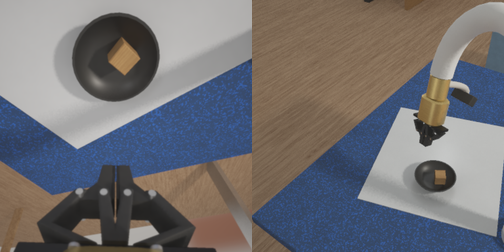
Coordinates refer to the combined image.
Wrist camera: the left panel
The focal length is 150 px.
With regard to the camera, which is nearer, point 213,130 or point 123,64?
point 123,64

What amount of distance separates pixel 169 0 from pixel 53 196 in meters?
2.59

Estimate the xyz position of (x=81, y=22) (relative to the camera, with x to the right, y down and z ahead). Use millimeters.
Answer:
(-53, -120, 173)

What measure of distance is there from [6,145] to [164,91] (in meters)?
0.32

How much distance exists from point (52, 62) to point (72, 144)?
17.3 cm

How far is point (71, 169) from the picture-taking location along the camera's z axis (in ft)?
1.26

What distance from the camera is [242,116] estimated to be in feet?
1.08

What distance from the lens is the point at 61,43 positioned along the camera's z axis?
183 millimetres

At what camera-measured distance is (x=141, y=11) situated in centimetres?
17.6

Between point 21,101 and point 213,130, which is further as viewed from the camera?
point 213,130

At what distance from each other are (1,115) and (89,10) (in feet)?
0.72

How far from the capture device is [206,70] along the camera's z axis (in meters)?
0.24

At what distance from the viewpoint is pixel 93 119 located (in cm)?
27.5

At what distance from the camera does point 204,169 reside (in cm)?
213.0

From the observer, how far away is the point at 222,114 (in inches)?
12.50

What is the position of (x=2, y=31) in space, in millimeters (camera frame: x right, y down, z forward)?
(-143, -110, 164)

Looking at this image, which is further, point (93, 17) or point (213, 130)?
point (213, 130)
